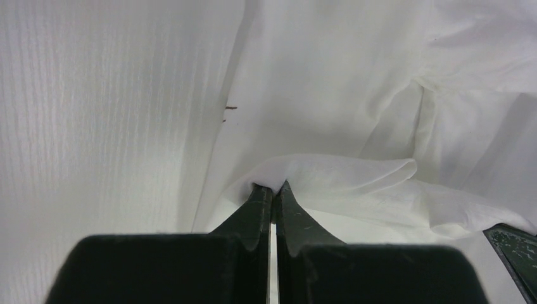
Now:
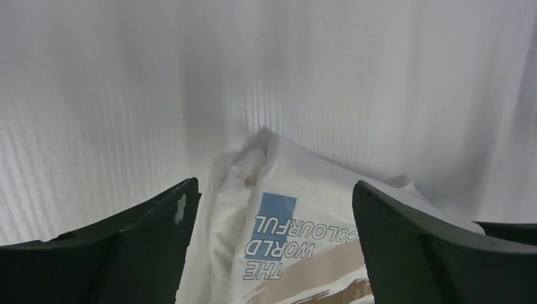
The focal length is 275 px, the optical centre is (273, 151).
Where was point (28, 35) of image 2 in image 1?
out of view
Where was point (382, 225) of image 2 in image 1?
on the gripper
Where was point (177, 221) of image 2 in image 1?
on the gripper
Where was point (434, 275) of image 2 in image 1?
on the gripper
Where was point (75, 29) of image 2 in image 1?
out of view
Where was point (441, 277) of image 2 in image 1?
on the gripper
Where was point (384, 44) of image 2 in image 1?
out of view
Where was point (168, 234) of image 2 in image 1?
on the gripper
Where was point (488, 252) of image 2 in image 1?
on the gripper
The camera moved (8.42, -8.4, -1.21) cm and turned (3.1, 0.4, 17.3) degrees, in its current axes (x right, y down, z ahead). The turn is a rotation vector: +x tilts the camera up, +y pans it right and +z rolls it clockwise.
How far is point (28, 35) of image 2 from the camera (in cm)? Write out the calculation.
Same point in image 1: out of view, so can't triangulate
Depth by eye ≈ 14.5 cm
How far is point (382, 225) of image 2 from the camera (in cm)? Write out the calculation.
Same point in image 1: it moves with the camera, so can't triangulate
Depth by eye ≈ 10.6 cm
